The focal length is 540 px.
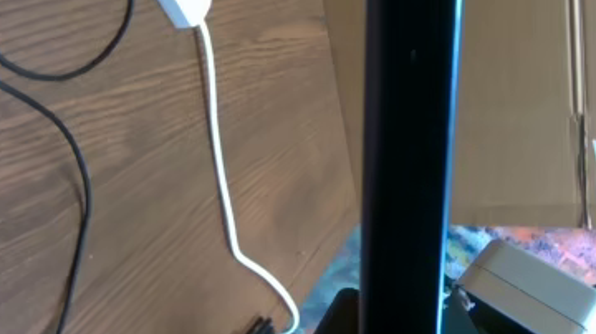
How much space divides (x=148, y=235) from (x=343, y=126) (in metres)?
0.55

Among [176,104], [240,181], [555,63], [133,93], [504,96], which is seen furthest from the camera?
[504,96]

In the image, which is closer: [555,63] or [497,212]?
[555,63]

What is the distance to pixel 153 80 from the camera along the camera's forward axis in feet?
1.96

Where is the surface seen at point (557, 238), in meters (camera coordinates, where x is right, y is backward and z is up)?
(0.494, -0.981, -0.139)

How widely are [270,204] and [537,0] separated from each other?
0.55 meters

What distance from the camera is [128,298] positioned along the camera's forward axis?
57.0 centimetres

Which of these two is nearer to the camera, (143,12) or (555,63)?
(143,12)

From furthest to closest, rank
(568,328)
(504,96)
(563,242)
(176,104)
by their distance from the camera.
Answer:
1. (563,242)
2. (504,96)
3. (176,104)
4. (568,328)

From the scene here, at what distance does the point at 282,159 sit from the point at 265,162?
5.0 cm

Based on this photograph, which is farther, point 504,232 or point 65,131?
point 504,232

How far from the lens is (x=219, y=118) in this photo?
700mm

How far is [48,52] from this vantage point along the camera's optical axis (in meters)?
0.49

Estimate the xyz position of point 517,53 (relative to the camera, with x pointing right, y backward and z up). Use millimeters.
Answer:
(380, -879, 196)

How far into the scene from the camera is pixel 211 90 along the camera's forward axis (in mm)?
678

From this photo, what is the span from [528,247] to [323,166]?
1.427 ft

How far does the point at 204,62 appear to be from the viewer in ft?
2.21

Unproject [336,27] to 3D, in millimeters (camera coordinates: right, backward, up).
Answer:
(74, -993, 262)

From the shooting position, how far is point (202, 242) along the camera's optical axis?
2.200 feet

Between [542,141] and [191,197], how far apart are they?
628 millimetres

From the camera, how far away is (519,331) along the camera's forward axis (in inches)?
5.93

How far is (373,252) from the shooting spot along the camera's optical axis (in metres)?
0.06

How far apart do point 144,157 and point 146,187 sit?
0.102ft
